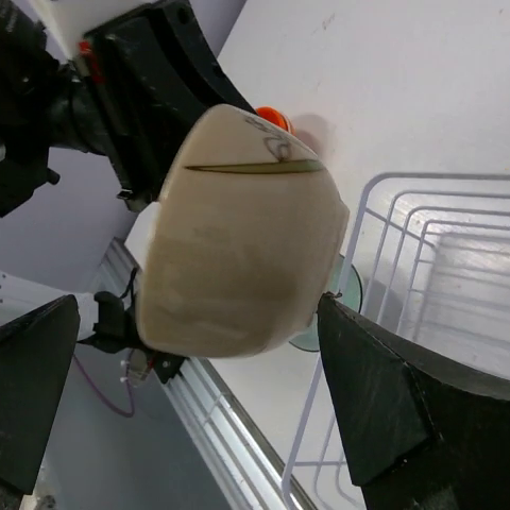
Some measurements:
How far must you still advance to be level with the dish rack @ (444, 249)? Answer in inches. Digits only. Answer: 7.6
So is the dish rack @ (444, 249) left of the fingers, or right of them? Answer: right
